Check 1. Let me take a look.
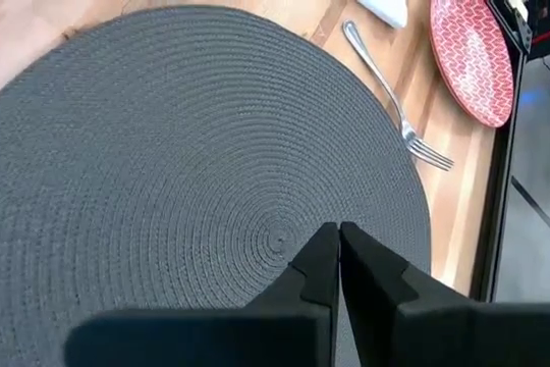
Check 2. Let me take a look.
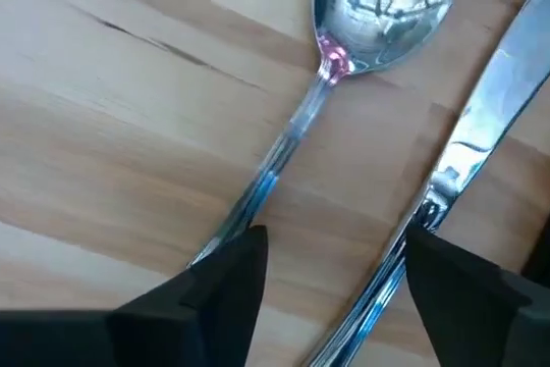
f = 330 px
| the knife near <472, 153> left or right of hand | Right. |
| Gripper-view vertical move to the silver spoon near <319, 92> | Up. |
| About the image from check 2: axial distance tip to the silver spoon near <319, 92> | 1.6 cm. |
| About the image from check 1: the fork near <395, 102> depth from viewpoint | 34.3 cm. |
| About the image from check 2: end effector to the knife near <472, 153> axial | 1.5 cm. |
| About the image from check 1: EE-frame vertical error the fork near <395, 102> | Up: 1.4 cm. |
